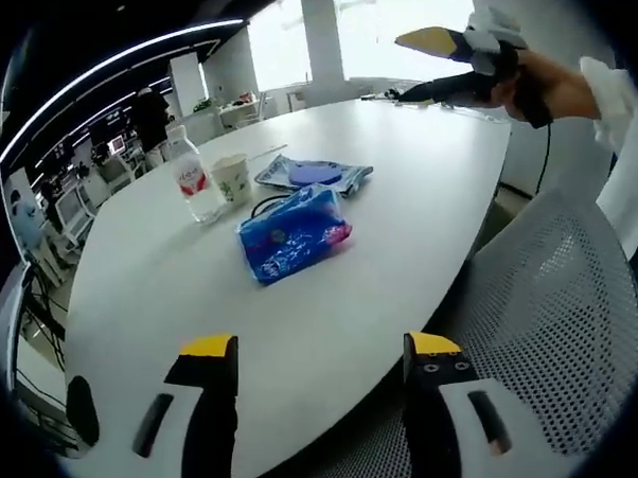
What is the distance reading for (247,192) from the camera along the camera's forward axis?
38.9 cm

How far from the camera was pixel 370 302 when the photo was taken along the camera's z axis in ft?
0.70

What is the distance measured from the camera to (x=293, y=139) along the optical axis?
0.69 meters

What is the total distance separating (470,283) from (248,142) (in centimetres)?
82.1

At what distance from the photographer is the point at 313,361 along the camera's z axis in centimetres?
17.4

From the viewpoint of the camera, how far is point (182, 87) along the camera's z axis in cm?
391.3

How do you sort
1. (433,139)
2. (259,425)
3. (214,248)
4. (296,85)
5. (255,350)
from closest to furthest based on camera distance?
(259,425) → (255,350) → (214,248) → (433,139) → (296,85)

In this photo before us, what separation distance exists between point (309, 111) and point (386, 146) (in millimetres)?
802

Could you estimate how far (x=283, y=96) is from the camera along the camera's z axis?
338.7 cm

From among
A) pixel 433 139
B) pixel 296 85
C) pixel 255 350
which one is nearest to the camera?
pixel 255 350

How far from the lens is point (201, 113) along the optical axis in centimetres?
138.1

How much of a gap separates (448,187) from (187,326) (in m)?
0.46

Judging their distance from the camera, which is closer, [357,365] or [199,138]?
[357,365]

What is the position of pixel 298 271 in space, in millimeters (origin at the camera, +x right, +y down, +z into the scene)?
(-24, 38, 257)

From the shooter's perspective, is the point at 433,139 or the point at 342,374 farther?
the point at 433,139

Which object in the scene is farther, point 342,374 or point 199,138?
point 199,138

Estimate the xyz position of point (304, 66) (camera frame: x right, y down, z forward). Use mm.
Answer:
(-235, -2770, 2799)

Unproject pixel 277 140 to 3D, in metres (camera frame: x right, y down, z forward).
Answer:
(-0.146, -0.341, 0.714)

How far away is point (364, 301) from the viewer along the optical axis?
0.21 m

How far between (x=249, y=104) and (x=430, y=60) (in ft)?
9.06

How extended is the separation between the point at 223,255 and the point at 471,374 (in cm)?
30.5

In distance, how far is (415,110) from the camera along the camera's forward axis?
990 mm

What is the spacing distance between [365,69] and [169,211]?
2841 millimetres
